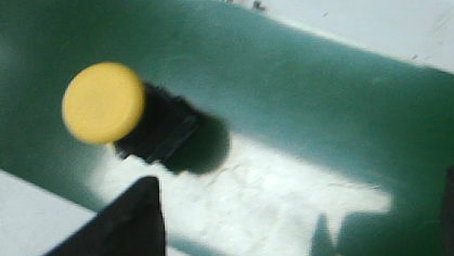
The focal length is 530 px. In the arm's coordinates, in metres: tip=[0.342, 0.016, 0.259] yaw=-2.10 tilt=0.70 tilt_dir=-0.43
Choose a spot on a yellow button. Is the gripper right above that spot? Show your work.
Yellow button: at (104, 96)
Where the gripper would land: (342, 238)
Gap right in the picture: about -0.100 m
Gap up in the picture: about 0.060 m
Picture right, in the arm's axes = (cos(yaw), sin(yaw)) = (cos(-2.10), sin(-2.10)) = (-0.505, -0.863)
Picture up, in the arm's axes = (-sin(yaw), cos(yaw)) = (0.863, -0.505)
Move = gap right * picture right + gap up * picture up = -0.100 * (-0.505, -0.863) + 0.060 * (0.863, -0.505) = (0.102, 0.056) m
Goal = tip + move = (0.342, 0.016) + (0.102, 0.056) = (0.444, 0.072) m
Length of the move = sqrt(0.102^2 + 0.056^2) = 0.116 m
Lined up (within 0.02 m)? 0.116 >= 0.02, so no
